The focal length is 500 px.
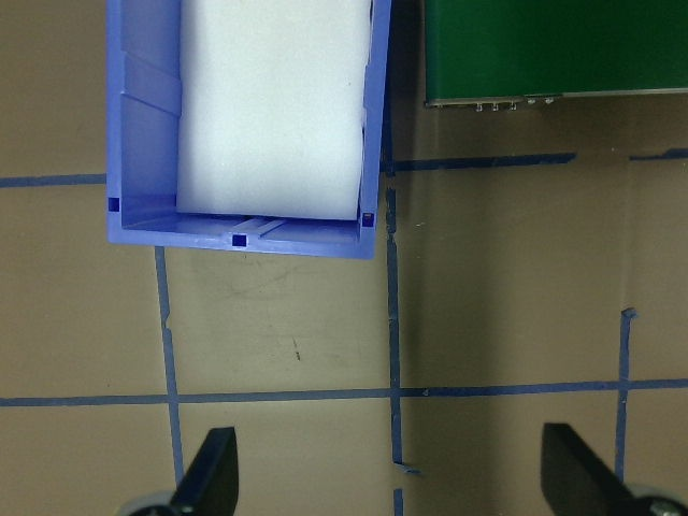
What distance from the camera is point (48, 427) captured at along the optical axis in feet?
1.83

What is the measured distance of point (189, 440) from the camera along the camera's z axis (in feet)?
1.81

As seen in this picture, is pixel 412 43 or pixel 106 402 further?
pixel 106 402

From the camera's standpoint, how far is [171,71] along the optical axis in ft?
1.43

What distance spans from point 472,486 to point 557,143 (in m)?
0.38

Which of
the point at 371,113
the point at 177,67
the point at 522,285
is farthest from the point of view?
the point at 522,285

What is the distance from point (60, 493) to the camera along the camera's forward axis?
1.876ft

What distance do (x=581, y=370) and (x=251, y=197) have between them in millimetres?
382

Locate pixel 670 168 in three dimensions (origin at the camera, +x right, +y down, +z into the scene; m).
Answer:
(0.314, -0.088, 0.484)

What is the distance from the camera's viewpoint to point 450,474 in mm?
546

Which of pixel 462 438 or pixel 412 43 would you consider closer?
pixel 412 43

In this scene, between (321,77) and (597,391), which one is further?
(597,391)

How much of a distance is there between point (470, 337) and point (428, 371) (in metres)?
0.06

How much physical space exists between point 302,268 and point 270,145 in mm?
129

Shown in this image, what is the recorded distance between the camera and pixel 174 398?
546 millimetres

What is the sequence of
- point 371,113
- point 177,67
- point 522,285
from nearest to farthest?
point 371,113, point 177,67, point 522,285

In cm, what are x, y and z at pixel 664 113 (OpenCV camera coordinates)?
(30.4, -13.9, 47.6)

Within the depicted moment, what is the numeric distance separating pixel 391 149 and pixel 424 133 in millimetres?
35

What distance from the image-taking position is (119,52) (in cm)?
35.6

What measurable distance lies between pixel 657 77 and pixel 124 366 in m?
0.58

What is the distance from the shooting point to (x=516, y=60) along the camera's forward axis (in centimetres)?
41.0

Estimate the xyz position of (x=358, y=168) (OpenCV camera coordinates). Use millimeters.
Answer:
(9, -84, 462)

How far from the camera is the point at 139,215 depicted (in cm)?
40.1
